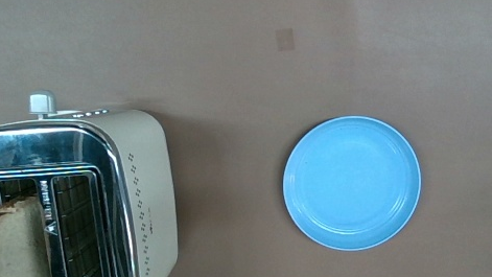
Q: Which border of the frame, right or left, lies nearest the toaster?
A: Left.
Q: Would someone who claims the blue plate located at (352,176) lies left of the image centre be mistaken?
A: Yes.
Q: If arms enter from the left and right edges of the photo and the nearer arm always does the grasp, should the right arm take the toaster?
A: No.
